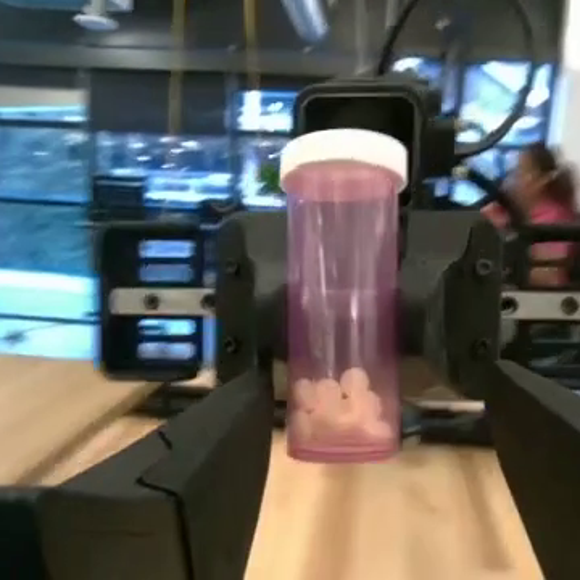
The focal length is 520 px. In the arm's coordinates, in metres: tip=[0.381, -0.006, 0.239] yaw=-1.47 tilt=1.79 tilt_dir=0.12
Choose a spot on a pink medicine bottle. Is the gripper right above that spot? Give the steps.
Pink medicine bottle: pixel (342, 306)
Where the gripper would land: (379, 386)
Gap right in the image ≈ -0.009 m
Gap up in the image ≈ -0.012 m (measured in the arm's xy plane; from this camera angle, the point appears above the landing spot)
Image right, in the arm's axes = (cos(yaw), sin(yaw)) = (cos(-1.47), sin(-1.47)) = (0.101, -0.995)
Image up, in the arm's axes = (-sin(yaw), cos(yaw)) = (0.995, 0.101)
Move = gap right · image right + gap up · image up = -0.009 · (0.101, -0.995) + (-0.012) · (0.995, 0.101) = (-0.013, 0.008) m
Goal = tip + move = (0.381, -0.006) + (-0.013, 0.008) = (0.368, 0.002) m
Distance to move = √((-0.013)² + 0.008²) = 0.015 m
Lined up (within 0.02 m)? 0.015 < 0.02, so yes
